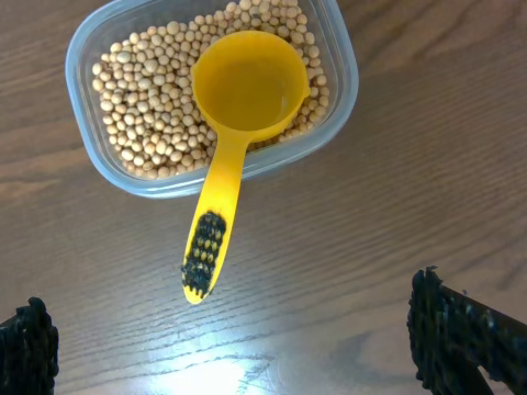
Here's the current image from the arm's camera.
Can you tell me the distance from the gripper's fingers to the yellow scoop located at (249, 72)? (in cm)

~16.4 cm.

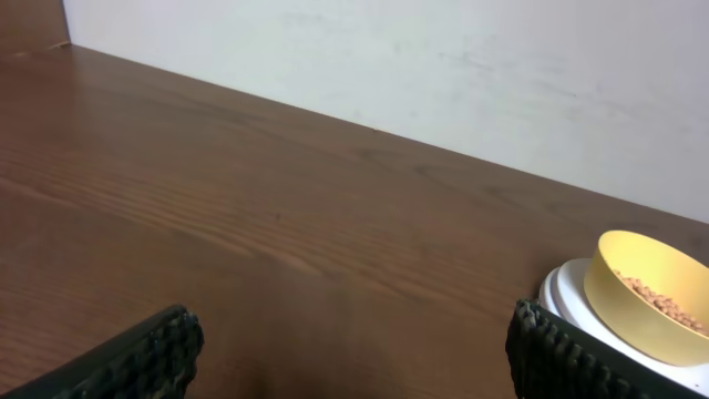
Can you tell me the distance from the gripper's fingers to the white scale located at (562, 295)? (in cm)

~29.1 cm.

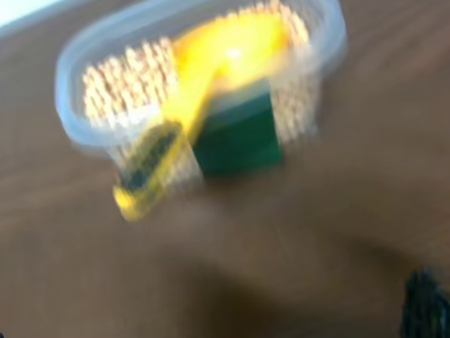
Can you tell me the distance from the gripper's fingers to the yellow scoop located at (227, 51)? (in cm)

~16.6 cm.

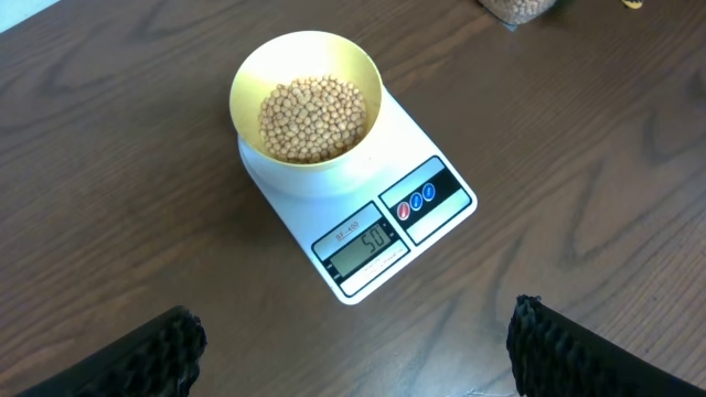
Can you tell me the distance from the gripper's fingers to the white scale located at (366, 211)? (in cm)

~21.9 cm.

